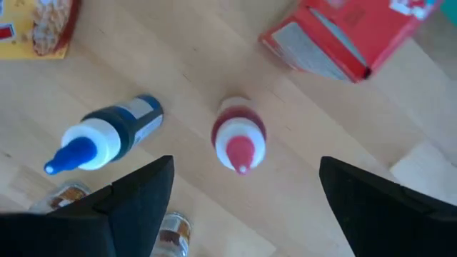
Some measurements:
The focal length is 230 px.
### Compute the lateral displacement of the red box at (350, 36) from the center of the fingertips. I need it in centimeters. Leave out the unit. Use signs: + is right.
3.4

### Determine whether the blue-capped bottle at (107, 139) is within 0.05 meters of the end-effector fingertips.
Nope.

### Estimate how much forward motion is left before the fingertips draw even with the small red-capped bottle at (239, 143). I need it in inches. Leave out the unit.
0.6

